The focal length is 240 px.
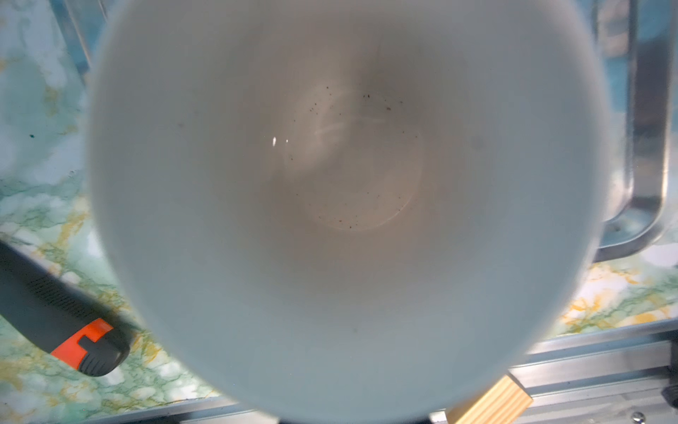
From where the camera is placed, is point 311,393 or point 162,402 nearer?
point 311,393

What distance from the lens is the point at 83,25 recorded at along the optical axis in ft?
0.478

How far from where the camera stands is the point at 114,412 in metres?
0.210

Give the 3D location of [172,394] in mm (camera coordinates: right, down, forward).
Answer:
(-153, 158, 204)

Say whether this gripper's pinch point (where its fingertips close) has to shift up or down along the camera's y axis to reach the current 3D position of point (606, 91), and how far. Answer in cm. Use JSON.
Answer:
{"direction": "up", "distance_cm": 11.2}

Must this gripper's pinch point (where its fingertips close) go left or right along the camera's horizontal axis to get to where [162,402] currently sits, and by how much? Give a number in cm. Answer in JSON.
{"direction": "left", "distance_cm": 16.3}

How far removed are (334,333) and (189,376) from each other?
0.212 meters

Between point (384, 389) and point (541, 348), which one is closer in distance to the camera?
point (384, 389)

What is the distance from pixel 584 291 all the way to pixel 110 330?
355 mm

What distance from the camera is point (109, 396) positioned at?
8.11 inches

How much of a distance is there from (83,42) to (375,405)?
240 millimetres

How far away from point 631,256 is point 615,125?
0.091 meters

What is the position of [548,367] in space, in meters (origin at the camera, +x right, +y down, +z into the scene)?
(0.158, 0.127, 0.189)

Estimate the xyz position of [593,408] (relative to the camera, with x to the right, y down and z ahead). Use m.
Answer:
(0.199, 0.162, 0.194)

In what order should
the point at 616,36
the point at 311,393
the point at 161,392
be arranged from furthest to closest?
the point at 161,392
the point at 616,36
the point at 311,393

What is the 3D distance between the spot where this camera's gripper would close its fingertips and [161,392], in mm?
222

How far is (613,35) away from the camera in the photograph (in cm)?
13.8

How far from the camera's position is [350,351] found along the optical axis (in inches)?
2.51

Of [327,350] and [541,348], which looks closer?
[327,350]

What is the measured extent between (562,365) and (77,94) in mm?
402

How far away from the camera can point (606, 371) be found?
0.620 ft

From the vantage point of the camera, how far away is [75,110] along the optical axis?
0.532 feet

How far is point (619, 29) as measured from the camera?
0.137 m

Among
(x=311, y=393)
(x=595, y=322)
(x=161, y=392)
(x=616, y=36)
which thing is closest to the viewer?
(x=311, y=393)

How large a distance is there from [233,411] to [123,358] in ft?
0.315

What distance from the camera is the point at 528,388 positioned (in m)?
0.194

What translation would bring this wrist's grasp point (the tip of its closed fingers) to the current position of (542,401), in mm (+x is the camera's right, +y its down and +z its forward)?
(158, 106, 100)
